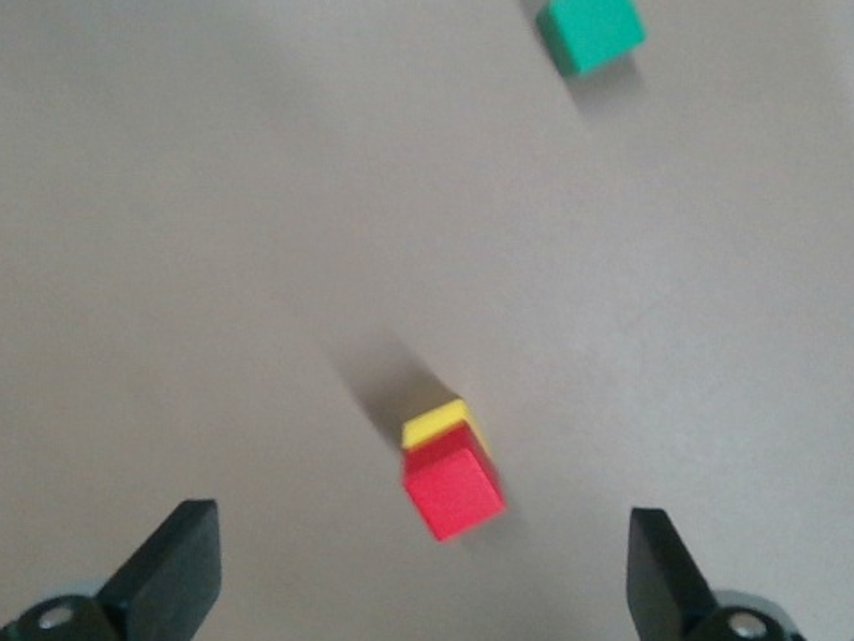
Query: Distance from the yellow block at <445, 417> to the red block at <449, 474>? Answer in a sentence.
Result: The straight-line distance between the red block at <449, 474> and the yellow block at <445, 417> is 7 centimeters.
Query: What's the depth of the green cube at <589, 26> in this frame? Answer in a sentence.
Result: The estimated depth of the green cube at <589, 26> from the camera is 44 centimeters.
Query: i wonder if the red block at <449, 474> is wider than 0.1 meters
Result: no
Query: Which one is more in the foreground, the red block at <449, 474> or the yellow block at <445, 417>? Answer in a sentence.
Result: Between the yellow block at <445, 417> and the red block at <449, 474>, the nearer to the camera turns out to be the red block.
